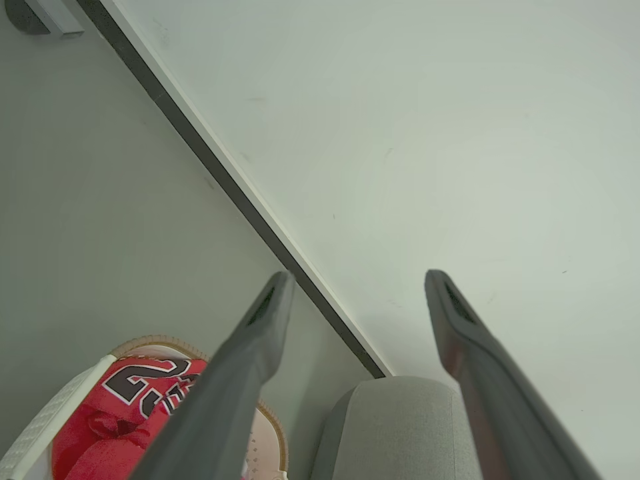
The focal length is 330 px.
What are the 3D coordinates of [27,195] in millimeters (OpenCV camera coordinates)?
(-393, -59, 462)

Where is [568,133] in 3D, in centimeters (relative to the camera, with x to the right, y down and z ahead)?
(42.8, -18.7, 52.1)

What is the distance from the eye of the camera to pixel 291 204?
0.753 metres

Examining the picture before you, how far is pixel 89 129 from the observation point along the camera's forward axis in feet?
1.864

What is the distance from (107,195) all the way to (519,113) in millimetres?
697

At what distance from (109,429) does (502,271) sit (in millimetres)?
738

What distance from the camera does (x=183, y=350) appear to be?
15.71 inches

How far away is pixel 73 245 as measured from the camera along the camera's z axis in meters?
0.486

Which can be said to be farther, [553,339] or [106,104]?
[553,339]

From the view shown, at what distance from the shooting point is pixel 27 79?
514 mm

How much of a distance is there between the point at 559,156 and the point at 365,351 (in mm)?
703

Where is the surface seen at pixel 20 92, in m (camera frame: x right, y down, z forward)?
(-0.436, -0.216, 0.501)

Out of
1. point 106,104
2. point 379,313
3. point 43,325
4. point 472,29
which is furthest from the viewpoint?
point 379,313

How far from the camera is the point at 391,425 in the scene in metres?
0.590

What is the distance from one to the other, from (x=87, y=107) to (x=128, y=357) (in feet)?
1.469

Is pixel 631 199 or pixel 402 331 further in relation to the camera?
pixel 402 331

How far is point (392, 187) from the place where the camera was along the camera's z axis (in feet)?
2.177

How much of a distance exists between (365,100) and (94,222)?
1.598 ft

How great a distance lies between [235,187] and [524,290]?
70.5 cm

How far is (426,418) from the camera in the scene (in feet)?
1.885

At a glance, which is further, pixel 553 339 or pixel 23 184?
pixel 553 339

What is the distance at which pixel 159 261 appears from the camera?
0.586 meters

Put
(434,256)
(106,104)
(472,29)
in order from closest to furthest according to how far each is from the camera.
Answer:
(472,29)
(106,104)
(434,256)
